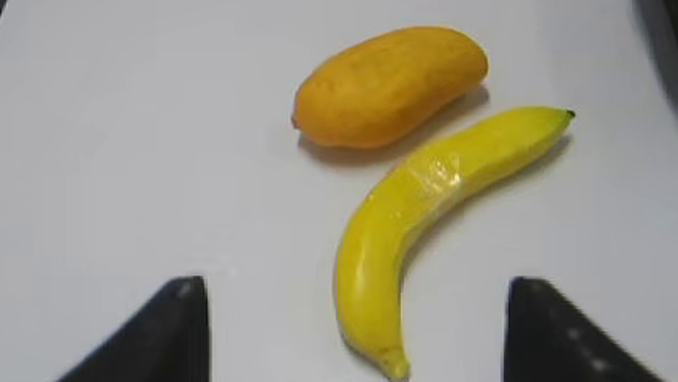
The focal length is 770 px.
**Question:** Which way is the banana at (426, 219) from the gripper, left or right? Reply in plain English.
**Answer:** Going by the photo, right.

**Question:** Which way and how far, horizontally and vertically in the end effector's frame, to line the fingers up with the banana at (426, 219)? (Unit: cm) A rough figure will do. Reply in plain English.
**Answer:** It's 4 cm to the right and 11 cm down in the gripper's frame.

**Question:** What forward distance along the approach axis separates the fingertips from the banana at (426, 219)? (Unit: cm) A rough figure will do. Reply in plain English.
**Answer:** Estimated 25 cm.

